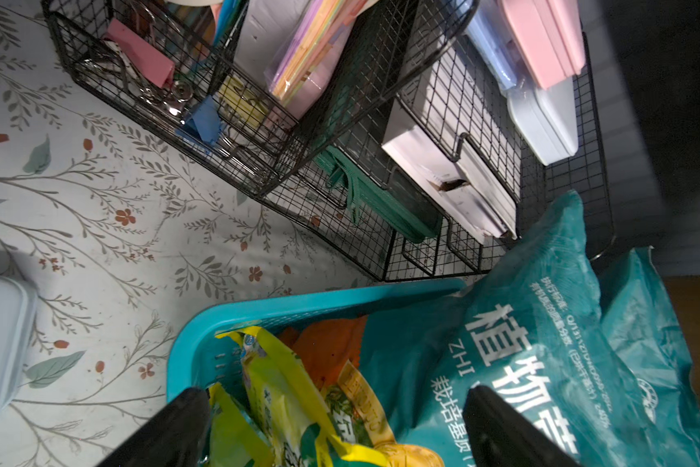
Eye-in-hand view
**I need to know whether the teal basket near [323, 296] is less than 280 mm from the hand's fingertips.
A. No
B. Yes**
B

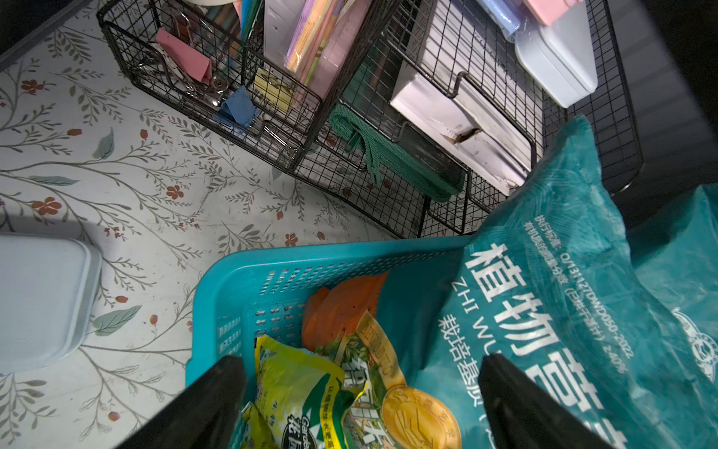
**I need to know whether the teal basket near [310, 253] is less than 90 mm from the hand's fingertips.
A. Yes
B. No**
B

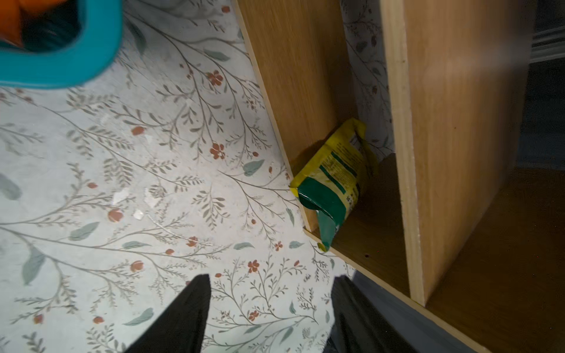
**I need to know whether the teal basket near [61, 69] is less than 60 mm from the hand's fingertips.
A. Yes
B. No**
B

